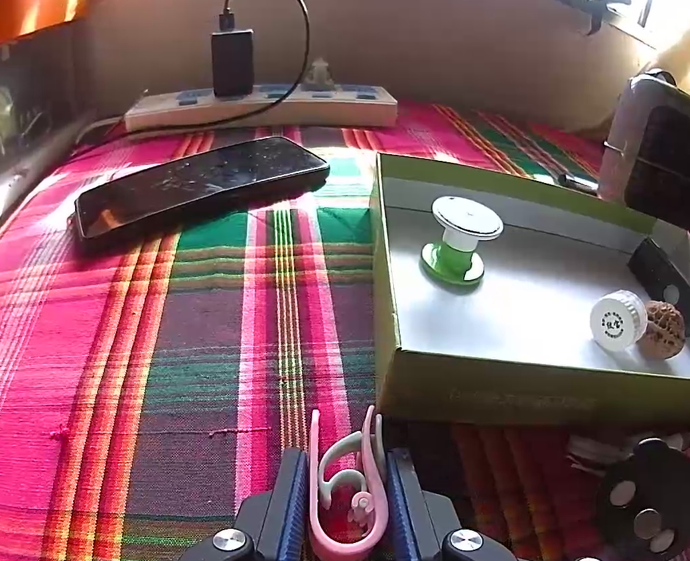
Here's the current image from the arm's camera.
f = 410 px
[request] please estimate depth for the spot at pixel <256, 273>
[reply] About 193 mm from the camera.
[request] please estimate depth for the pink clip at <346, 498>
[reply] About 108 mm from the camera.
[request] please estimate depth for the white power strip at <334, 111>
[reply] About 363 mm from the camera.
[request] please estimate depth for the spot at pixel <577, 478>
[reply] About 121 mm from the camera.
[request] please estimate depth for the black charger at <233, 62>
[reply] About 339 mm from the camera.
